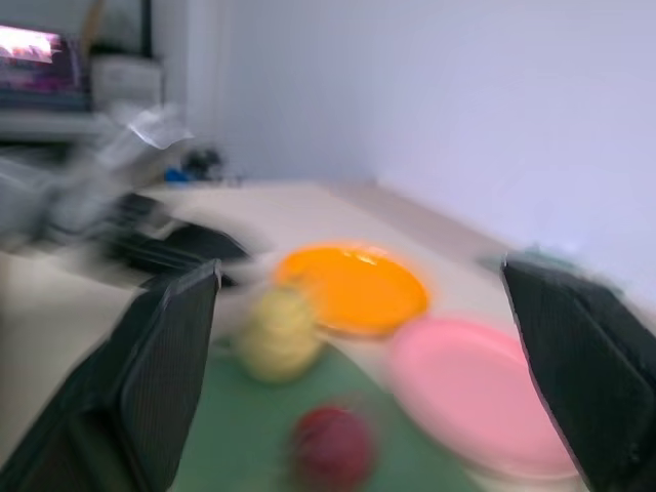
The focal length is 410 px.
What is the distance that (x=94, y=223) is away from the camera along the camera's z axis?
0.26m

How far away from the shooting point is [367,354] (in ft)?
1.35

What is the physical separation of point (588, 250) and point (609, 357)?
71.8cm

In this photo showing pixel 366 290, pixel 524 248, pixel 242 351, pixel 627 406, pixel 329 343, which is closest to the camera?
pixel 627 406

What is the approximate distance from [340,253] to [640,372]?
51.9 cm

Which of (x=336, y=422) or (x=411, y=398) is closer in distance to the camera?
(x=336, y=422)

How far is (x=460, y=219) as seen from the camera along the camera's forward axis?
0.84 m

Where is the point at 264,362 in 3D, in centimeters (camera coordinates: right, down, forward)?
(-4.6, 9.2, 32.0)

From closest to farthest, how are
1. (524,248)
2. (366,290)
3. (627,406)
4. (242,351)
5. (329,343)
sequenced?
(627,406) → (242,351) → (329,343) → (366,290) → (524,248)

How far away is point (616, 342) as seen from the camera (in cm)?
6.3

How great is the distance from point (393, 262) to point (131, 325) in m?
0.51

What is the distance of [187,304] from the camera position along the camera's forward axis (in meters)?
0.08

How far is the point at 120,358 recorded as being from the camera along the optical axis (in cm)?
6.0

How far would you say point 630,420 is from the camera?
60 millimetres

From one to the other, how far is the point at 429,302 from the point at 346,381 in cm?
16.9

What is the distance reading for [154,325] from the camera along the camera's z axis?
0.217 ft

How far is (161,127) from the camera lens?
25.9 cm

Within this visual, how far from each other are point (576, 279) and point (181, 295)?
75mm

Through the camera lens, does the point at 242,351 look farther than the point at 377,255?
No

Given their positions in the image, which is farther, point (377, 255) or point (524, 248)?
point (524, 248)

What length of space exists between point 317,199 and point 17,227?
613mm

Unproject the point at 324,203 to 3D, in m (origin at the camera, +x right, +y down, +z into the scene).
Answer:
(0.002, -0.084, 0.815)

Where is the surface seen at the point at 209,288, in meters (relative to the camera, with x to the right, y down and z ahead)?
(-0.026, 0.010, 0.092)
